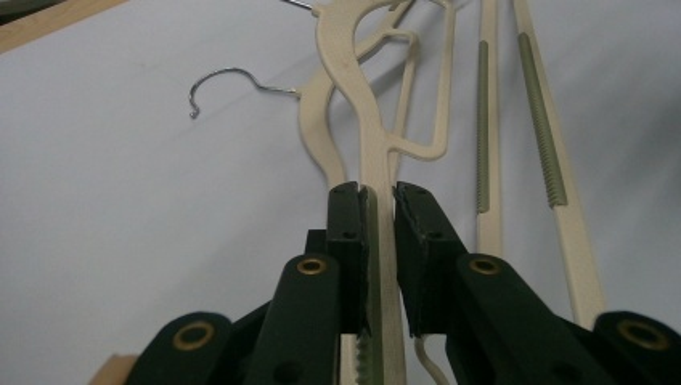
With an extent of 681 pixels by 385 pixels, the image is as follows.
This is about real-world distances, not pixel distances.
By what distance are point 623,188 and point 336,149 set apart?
0.534 ft

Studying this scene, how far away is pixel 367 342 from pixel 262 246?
11.1cm

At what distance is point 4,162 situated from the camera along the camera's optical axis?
0.727 ft

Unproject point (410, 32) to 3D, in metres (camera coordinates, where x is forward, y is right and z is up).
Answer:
(0.263, 0.053, 0.121)

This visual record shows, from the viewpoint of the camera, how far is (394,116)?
22.7cm

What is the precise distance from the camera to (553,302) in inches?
6.34

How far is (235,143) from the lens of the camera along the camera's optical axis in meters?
0.222

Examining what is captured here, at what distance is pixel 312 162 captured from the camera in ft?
0.691

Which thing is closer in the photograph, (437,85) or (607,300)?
(607,300)

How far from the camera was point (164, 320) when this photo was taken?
165 millimetres

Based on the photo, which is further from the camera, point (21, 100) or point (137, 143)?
point (21, 100)

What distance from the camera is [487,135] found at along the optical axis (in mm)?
209

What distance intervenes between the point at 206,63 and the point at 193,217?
0.135 m

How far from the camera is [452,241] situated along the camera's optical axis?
7.6 centimetres

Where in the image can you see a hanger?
(378, 153)

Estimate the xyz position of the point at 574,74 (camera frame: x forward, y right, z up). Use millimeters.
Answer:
(240, 162, 82)

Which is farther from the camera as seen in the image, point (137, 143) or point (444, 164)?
point (137, 143)

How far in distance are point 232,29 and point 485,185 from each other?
0.236 m
